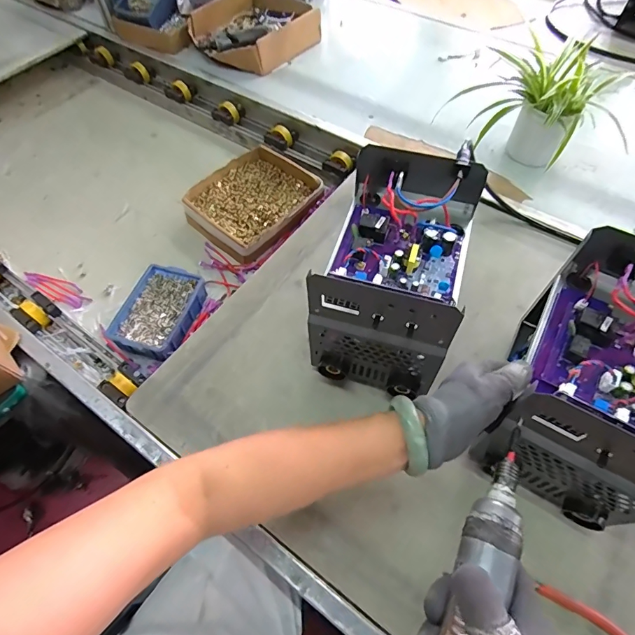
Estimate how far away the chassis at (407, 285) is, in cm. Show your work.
Endpoints: (409, 151), (370, 386)
True span: about 29.0 cm
Span in the image = sqrt((409 - 370)^2 + (386 - 151)^2) = 238 px
Focal length: about 410 px
Depth = focal length * true span / span in the image = 410 * 29.0 / 238 = 50.0 cm
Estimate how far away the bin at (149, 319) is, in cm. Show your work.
Endpoints: (184, 270), (133, 353)
True span: about 15.5 cm
Span in the image = sqrt((184 - 133)^2 + (353 - 270)^2) = 97 px
Depth = focal length * true span / span in the image = 410 * 15.5 / 97 = 65.5 cm
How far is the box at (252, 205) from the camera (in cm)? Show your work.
Endpoints: (205, 237), (296, 163)
True span: about 22.3 cm
Span in the image = sqrt((296 - 205)^2 + (237 - 163)^2) = 117 px
Depth = focal length * true span / span in the image = 410 * 22.3 / 117 = 78.1 cm
